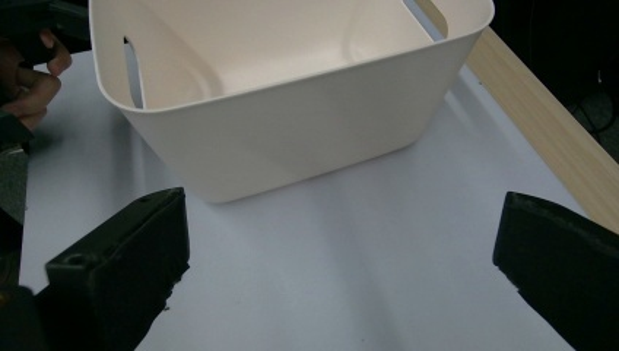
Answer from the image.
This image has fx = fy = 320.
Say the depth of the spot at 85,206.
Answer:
Somewhere near 30.2 cm.
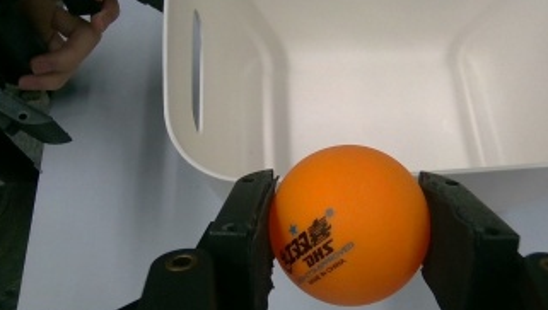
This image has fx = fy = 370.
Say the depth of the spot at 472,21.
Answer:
Somewhere near 32.0 cm.
